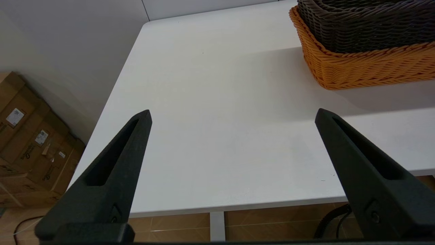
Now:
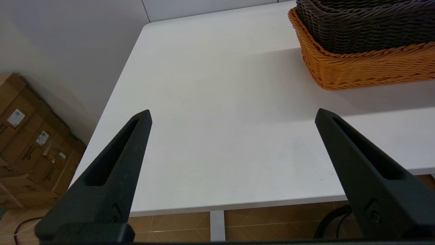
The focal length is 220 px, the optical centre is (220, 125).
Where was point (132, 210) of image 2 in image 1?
[132, 211]
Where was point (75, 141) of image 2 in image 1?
[75, 140]
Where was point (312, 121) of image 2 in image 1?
[312, 121]
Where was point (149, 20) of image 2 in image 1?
[148, 19]
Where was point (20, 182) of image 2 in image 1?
[20, 181]
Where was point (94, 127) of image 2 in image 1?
[93, 126]
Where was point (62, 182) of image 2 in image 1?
[61, 181]
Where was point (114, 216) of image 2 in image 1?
on the gripper
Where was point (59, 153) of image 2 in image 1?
[59, 153]
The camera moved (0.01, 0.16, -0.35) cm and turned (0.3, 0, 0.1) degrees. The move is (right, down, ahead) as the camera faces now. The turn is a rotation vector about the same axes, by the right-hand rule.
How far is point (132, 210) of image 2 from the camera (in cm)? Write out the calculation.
Match in image 1: (132, 211)
Lens distortion: small
Corrected for the turn = (132, 211) rotated by (-0.3, 0, -0.1) degrees = (132, 212)
Parallax in y = 212 - 210 = 2 px, too small to triangulate
Depth by eye: about 28.7 cm
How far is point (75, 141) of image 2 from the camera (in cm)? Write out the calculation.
Match in image 1: (75, 140)
Lens distortion: small
Corrected for the turn = (75, 140) rotated by (-0.3, 0, -0.1) degrees = (75, 141)
Parallax in x = 75 - 75 = 0 px, too small to triangulate
Depth by eye: about 111.0 cm
